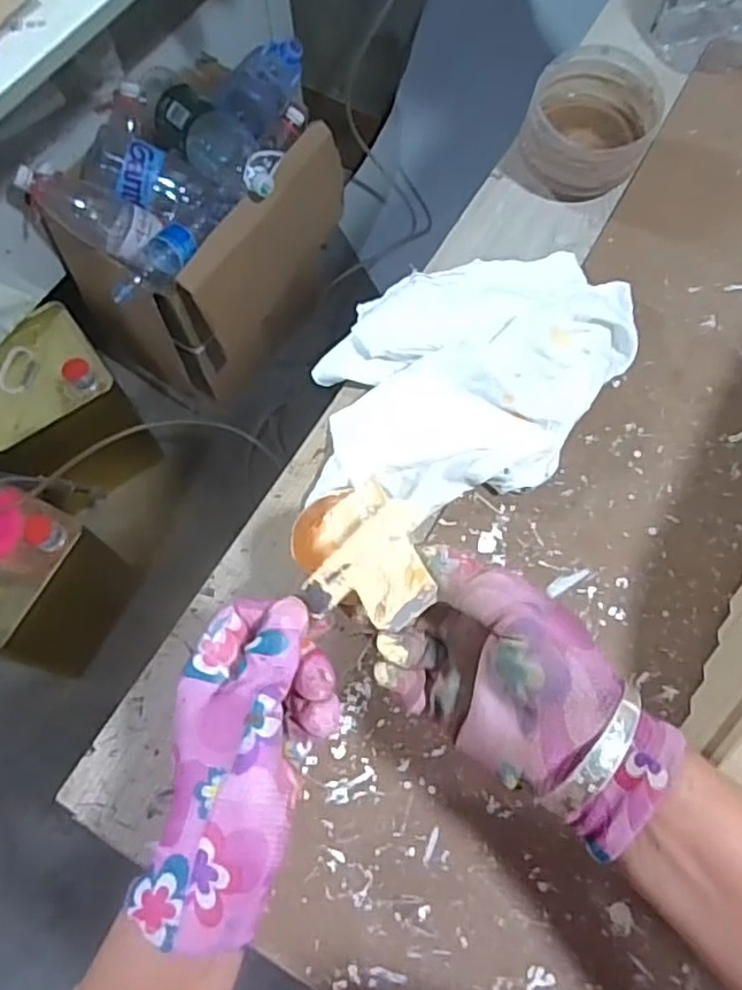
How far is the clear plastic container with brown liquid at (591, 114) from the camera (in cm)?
56.7
